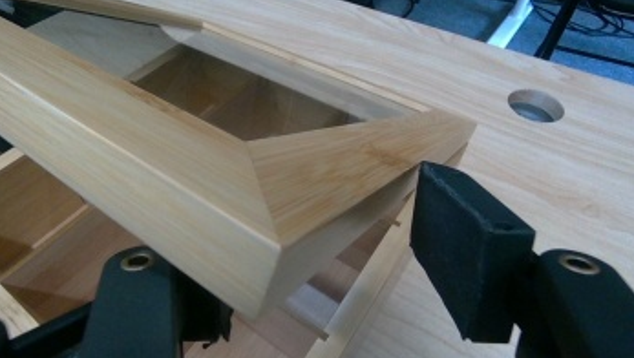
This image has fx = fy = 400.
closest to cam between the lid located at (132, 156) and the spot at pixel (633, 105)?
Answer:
the lid located at (132, 156)
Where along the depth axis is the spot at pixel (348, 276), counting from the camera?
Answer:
25.9cm
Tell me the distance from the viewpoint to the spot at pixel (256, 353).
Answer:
22.7cm
